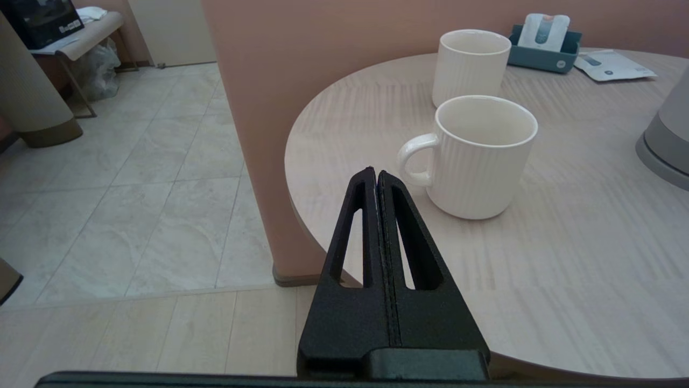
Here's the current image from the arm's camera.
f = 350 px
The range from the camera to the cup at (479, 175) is 30.5 centimeters.
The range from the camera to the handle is 31.8 centimeters.
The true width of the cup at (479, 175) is 8.9 centimeters.
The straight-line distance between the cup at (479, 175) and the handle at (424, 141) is 5.7 centimeters.
